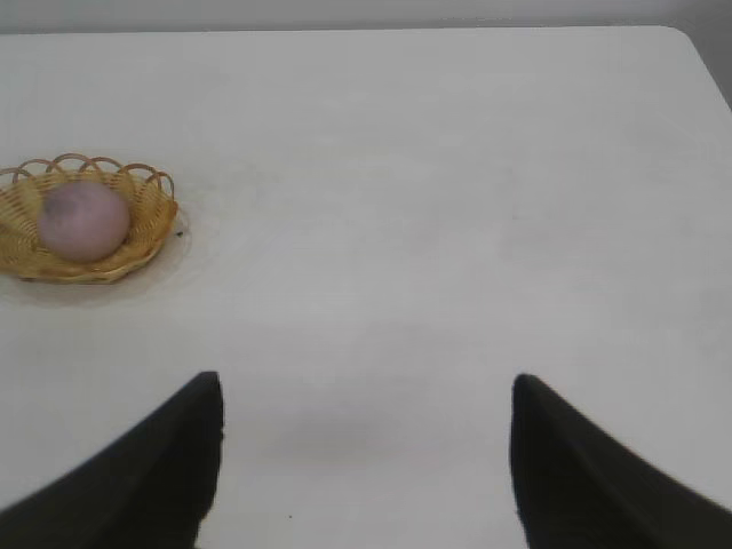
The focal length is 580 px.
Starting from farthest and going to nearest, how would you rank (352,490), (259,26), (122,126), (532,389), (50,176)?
(259,26), (122,126), (50,176), (352,490), (532,389)

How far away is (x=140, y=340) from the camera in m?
0.41

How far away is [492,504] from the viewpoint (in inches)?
12.72

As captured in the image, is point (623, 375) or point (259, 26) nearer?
point (623, 375)

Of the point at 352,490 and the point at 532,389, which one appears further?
the point at 352,490

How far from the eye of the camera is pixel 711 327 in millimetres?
392

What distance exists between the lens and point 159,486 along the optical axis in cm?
8.7

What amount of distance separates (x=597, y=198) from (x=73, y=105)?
19.99 inches

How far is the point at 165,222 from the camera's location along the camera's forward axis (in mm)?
438

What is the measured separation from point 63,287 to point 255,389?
17.9 centimetres

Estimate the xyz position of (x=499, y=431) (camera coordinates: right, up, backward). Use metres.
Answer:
(0.077, -0.101, -0.351)

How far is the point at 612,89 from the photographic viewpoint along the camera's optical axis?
0.57 metres

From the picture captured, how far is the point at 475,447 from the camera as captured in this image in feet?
1.13

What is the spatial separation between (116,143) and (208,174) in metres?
0.11

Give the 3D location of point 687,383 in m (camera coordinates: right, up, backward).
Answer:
(0.197, -0.075, -0.366)

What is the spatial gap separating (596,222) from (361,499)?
276 millimetres

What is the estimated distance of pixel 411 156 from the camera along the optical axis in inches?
20.54

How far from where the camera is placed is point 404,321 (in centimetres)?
40.5

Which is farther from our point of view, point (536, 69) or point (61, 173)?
point (536, 69)

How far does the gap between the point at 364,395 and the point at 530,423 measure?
27.0 centimetres

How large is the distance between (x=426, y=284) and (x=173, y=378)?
18.4 centimetres

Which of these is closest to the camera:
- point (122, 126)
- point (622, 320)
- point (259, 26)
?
point (622, 320)

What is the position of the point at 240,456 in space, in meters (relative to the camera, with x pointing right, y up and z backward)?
(-0.076, -0.114, -0.348)
